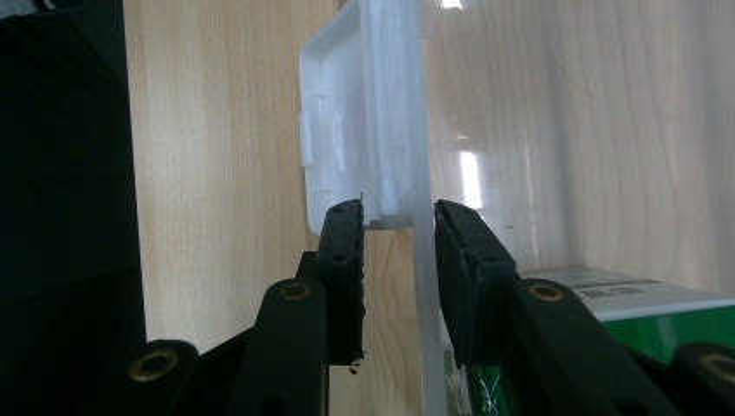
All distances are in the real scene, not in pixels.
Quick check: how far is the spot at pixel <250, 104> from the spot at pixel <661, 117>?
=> Somewhere around 20 cm.
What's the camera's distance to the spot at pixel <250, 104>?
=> That's 19 cm.
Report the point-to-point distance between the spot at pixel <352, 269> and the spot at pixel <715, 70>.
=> Close to 22 cm.
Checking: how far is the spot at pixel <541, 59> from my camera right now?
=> The spot at pixel <541, 59> sits about 19 cm away.
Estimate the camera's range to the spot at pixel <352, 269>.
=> Looks like 8 cm.
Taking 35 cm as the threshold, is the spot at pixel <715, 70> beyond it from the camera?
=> No.
